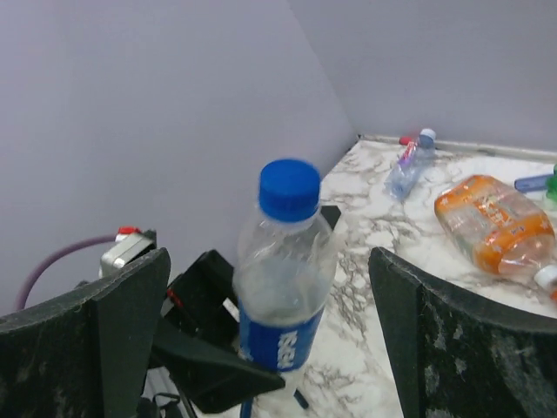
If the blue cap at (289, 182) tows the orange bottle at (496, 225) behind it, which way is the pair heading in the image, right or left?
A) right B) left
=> B) left
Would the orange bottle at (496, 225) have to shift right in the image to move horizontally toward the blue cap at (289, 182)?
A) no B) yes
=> A) no
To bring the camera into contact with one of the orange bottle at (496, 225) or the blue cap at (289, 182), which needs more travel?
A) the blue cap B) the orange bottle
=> B) the orange bottle
